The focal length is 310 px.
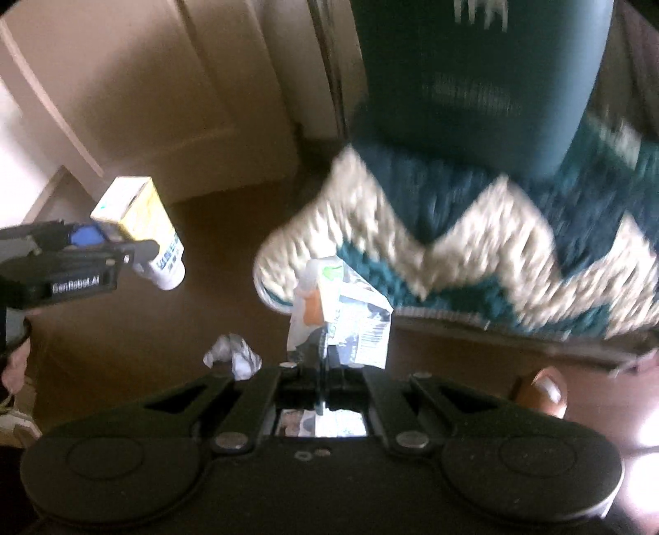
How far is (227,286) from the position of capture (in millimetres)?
682

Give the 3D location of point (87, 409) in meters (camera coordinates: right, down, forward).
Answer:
(-0.632, 0.349, 0.559)

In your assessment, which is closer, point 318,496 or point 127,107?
point 318,496

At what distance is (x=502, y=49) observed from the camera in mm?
131

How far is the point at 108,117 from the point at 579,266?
3.230 feet

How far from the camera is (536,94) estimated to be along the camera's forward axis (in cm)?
14.6

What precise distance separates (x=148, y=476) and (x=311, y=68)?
0.756 m

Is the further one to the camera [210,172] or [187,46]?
[210,172]

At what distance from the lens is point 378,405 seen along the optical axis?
0.071 meters

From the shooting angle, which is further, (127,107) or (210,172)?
(210,172)

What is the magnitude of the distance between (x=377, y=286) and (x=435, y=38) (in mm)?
246

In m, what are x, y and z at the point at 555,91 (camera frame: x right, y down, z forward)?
(0.160, -0.129, 0.136)

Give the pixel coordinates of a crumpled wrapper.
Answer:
(340,317)

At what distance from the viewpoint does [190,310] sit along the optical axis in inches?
26.20

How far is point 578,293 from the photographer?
0.709 feet

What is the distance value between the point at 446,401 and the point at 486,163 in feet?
0.740

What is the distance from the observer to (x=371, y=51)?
0.198 m

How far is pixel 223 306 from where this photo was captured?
655 millimetres
